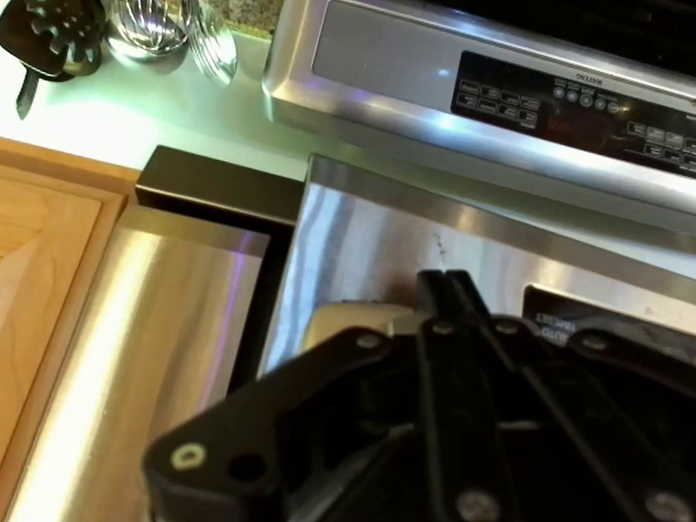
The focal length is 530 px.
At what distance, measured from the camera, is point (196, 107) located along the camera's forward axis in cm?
75.0

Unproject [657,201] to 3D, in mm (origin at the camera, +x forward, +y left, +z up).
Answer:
(651, -379, 73)

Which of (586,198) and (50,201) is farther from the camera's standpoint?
(586,198)

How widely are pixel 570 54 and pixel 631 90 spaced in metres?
0.088

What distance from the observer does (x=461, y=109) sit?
0.628 meters

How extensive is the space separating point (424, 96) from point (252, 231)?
415mm

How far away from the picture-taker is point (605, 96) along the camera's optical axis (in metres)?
0.655

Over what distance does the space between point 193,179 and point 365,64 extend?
39.8cm

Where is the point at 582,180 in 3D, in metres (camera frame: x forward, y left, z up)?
(0.642, -0.283, 0.098)

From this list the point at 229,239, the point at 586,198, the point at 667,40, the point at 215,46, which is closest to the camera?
the point at 229,239

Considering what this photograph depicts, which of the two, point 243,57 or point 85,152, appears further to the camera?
point 243,57

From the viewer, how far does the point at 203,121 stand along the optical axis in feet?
2.450

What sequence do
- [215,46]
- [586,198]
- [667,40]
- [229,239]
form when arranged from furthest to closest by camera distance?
[667,40] → [586,198] → [215,46] → [229,239]

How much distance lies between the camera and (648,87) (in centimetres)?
66.4

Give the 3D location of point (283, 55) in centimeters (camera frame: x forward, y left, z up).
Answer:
(61.8, 7.6, 23.9)

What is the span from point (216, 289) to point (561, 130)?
524mm

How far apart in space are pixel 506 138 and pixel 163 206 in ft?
1.514

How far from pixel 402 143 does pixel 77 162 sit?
1.246 ft

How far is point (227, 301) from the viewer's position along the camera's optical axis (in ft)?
0.860

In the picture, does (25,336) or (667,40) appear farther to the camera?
(667,40)

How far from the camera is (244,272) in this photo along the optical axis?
26.5 centimetres

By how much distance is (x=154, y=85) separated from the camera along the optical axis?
0.749 m

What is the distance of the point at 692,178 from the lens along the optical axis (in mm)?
650
